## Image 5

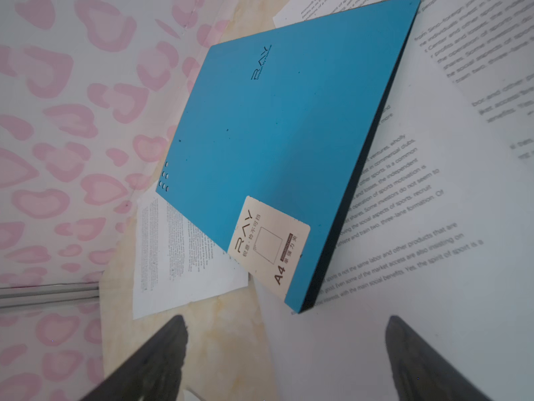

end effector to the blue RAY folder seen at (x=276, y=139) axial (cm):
15.9
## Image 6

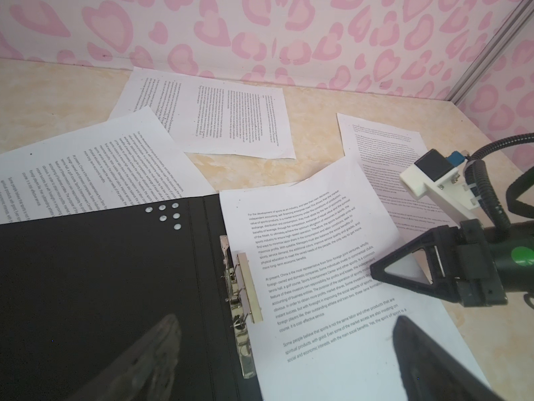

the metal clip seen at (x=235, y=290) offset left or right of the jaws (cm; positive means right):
-5.0
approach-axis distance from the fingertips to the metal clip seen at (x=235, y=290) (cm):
11.7
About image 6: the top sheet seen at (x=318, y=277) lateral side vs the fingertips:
right
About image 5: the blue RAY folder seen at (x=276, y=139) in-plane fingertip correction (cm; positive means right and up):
-0.4, +3.9
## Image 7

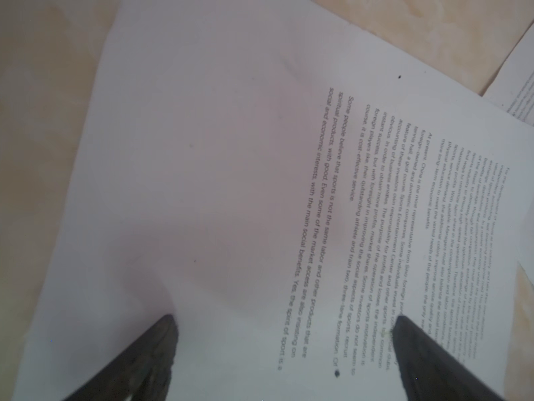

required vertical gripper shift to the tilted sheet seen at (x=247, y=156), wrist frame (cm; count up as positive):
+5.6
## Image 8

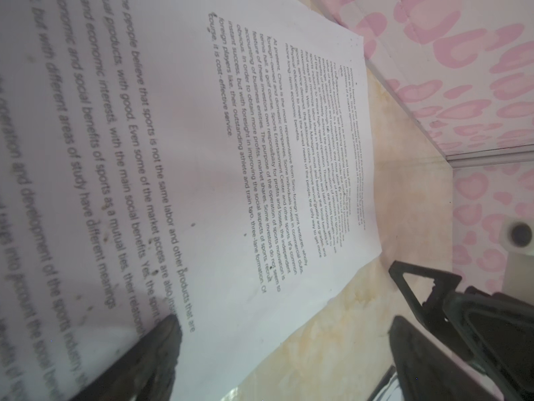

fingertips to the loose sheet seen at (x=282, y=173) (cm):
9.3
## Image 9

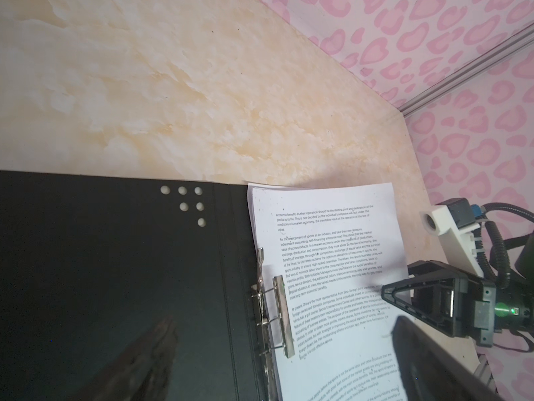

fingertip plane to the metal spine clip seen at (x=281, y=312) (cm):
9.4
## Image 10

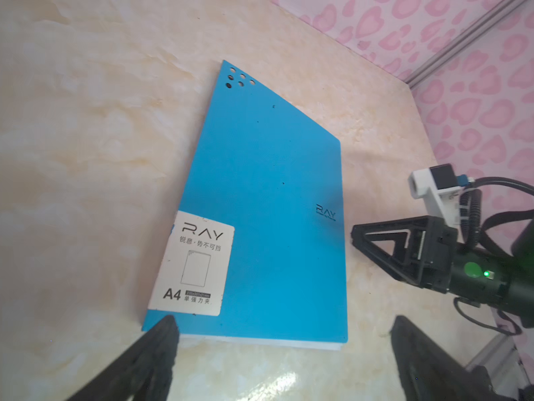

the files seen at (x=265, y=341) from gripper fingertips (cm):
16.4
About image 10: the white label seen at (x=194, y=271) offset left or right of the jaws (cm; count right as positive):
-7.8
